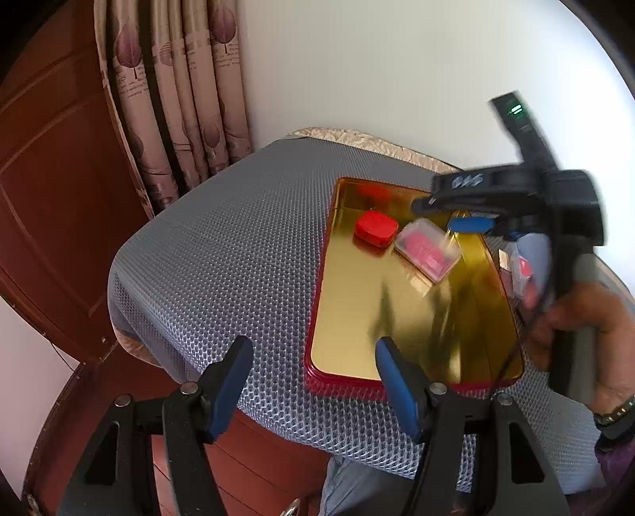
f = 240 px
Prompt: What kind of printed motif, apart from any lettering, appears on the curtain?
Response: Purple balloon-like or tulip-like shapes

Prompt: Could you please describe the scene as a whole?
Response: A gold tray with a red rim rests on a padded grey surface against a pale wall, carrying a red object and a clear container with pink contents. Black gripper jaws with blue-grey pads reach in from the bottom, while a hand on the right holds a similar black device. A patterned curtain and a reddish-brown wooden panel stand at the left, above a reddish-brown floor.

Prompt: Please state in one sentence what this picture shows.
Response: The picture shows a shiny gold tray holding a few small items on a grey textured surface, with a person's hand holding a black device on the right.

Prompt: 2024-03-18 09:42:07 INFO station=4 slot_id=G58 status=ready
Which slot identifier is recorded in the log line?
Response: The recorded slot identifier is G58.

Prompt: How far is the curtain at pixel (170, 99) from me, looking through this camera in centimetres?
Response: 44.3cm

